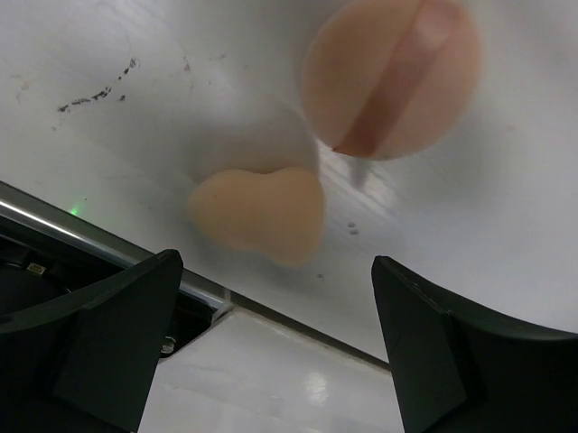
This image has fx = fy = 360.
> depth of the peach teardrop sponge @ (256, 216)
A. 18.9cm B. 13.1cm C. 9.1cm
B. 13.1cm
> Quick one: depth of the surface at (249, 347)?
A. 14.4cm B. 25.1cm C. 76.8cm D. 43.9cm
B. 25.1cm
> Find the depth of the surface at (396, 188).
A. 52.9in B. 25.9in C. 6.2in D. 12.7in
C. 6.2in
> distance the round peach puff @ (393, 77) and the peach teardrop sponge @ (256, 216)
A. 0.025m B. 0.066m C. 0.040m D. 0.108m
B. 0.066m
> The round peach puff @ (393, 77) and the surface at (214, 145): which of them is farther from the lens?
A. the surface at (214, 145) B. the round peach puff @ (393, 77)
A. the surface at (214, 145)
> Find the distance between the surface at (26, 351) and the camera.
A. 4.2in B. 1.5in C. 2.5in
C. 2.5in
